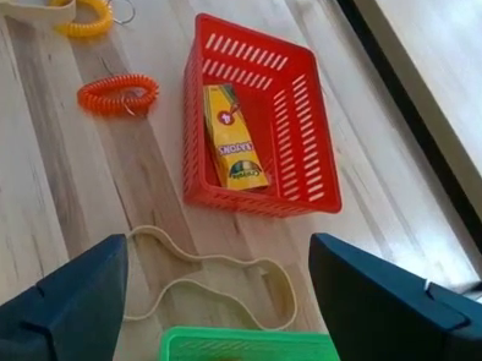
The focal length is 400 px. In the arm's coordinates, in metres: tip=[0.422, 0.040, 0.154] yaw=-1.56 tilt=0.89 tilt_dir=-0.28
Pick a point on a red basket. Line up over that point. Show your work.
Red basket: at (261, 119)
Spot straight below the gripper: (117, 324)
Offset right in the picture ≈ 0.119 m
Offset up in the picture ≈ 0.188 m
Picture right, in the arm's axes = (cos(yaw), sin(yaw)) = (cos(-1.56), sin(-1.56)) = (0.011, -1.000)
Picture up, in the arm's axes = (-sin(yaw), cos(yaw)) = (1.000, 0.011)
Move = offset right × picture right + offset up × picture up = 0.119 × (0.011, -1.000) + 0.188 × (1.000, 0.011) = (0.189, -0.117) m
New position = tip + move = (0.422, 0.040) + (0.189, -0.117) = (0.611, -0.077) m
Distance to move = √(0.189² + (-0.117)²) = 0.222 m
Lined up already (within 0.02 m)? 0.222 ≥ 0.02, so no
